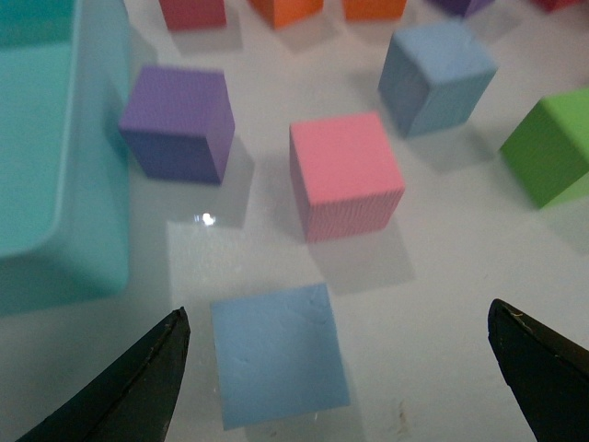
In the image, the blue block at (279, 359) is, relative to the green block at (545, 151), on the left.
The answer for where the blue block at (279, 359) is vertically in the image relative to the green block at (545, 151) is down.
the blue block at (279, 359) is the destination; in depth from the camera, the green block at (545, 151) goes closer
